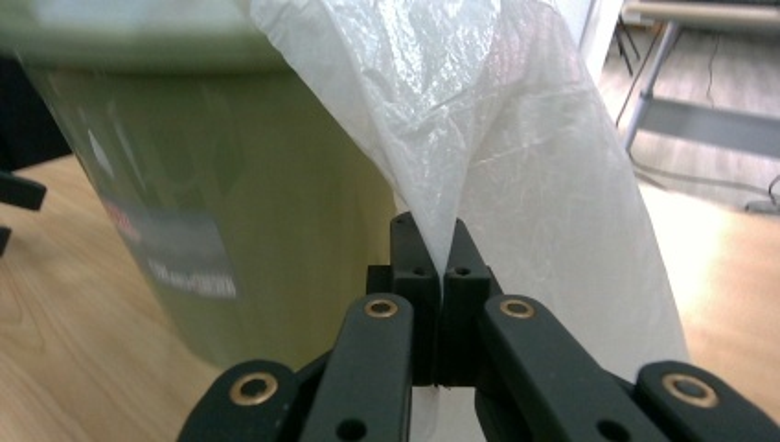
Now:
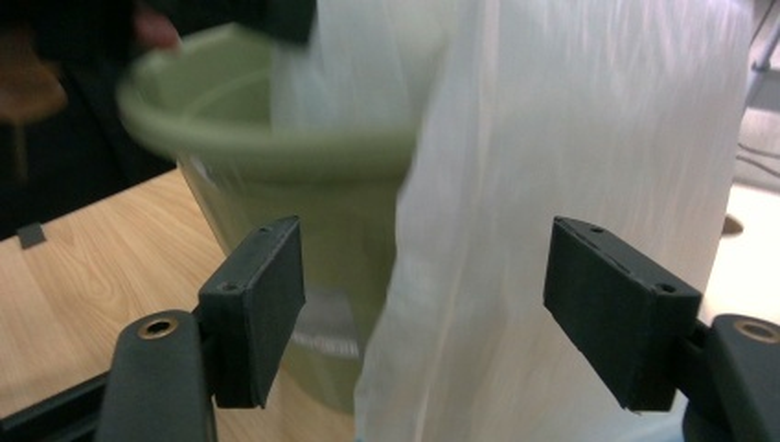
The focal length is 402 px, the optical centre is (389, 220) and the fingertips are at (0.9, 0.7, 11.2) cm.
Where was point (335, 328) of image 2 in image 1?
[210, 263]
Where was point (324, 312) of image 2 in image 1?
[196, 243]
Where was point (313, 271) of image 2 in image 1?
[173, 191]
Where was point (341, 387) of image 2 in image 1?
[227, 343]
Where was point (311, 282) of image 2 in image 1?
[171, 204]
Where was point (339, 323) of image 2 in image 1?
[213, 256]
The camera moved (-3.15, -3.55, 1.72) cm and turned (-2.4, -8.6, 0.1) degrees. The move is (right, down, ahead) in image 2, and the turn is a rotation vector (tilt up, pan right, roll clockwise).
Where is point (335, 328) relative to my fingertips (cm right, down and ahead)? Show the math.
Match in image 1: (210, 263)
Lens distortion: small
Without the rotation = (210, 263) rotated by (2.4, 8.6, -0.1) degrees = (279, 244)
Parallax in y = 244 - 328 = -84 px
Pixels from centre = 244 - 220 = 24 px
Depth = (focal length * move down - pixels from centre * move ahead) / parallax = (402 * (-3.55) - 24 * 1.72) / (-84) = (-1427.1 - 41.28) / (-84) = -1468.38 / (-84) = 17.5 cm
Right of the camera = (x - centre x) * depth / focal length = (335 - 389) * 17.5 / 402 = -2.4 cm
Down from the camera = (y - centre y) * depth / focal length = (328 - 220) * 17.5 / 402 = 4.7 cm
From the fingertips = (right, down, depth) - fingertips = (-2.4, 4.7, 17.5) - (0.9, 0.7, 11.2) = (-3.3, 4.0, 6.3) cm
Between the fingers? no
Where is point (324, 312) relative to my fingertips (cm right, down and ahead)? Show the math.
Match in image 1: (196, 243)
Lens distortion: small
Without the rotation = (196, 243) rotated by (2.4, 8.6, -0.1) degrees = (266, 226)
Parallax in y = 226 - 312 = -86 px
Pixels from centre = 226 - 220 = 6 px
Depth = (focal length * move down - pixels from centre * move ahead) / parallax = (402 * (-3.55) - 6 * 1.72) / (-86) = (-1427.1 - 10.32) / (-86) = -1437.42 / (-86) = 16.7 cm
Right of the camera = (x - centre x) * depth / focal length = (324 - 389) * 16.7 / 402 = -2.7 cm
Down from the camera = (y - centre y) * depth / focal length = (312 - 220) * 16.7 / 402 = 3.8 cm
From the fingertips = (right, down, depth) - fingertips = (-2.7, 3.8, 16.7) - (0.9, 0.7, 11.2) = (-3.6, 3.1, 5.5) cm
Between the fingers? no
